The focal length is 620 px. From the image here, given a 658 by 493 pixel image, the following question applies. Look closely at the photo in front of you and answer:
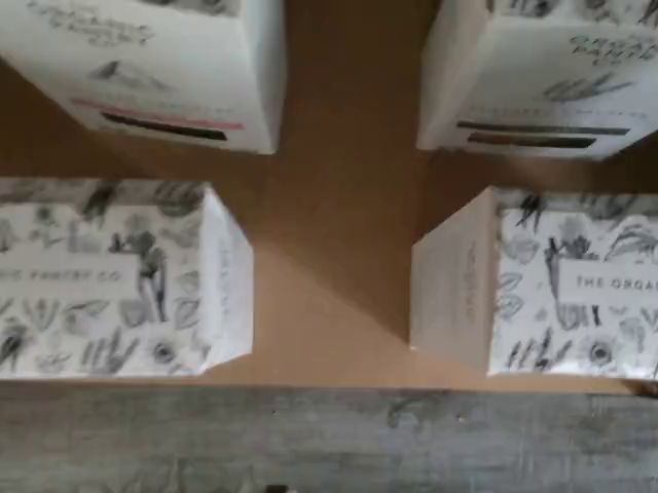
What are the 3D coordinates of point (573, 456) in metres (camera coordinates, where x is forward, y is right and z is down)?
(0.453, 0.171, 0.144)

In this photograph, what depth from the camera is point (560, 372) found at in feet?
0.670

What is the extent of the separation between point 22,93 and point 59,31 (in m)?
0.165

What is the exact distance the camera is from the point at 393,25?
0.405 metres

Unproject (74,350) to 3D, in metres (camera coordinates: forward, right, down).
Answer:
(0.199, -0.084, 0.030)

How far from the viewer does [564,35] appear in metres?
0.238

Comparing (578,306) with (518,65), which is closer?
(578,306)

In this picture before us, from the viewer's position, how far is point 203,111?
0.315m

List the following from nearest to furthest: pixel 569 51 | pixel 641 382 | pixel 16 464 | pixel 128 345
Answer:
pixel 128 345 < pixel 569 51 < pixel 641 382 < pixel 16 464

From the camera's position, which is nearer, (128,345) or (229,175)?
(128,345)

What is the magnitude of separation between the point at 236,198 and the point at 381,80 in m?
0.120

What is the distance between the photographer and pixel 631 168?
1.318ft

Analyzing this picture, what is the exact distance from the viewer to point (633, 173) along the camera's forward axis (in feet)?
1.319

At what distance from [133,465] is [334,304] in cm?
18.9

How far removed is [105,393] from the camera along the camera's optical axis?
44.1 cm

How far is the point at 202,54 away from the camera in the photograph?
25.1 centimetres

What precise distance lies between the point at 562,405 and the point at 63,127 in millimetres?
391

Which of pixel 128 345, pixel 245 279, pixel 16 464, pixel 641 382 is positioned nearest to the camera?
pixel 128 345

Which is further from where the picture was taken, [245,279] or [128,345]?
[245,279]

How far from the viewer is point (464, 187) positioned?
39.5 cm

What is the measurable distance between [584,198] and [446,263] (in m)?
0.078

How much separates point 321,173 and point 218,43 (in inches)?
6.23

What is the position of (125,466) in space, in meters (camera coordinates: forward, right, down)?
(0.434, -0.148, 0.145)
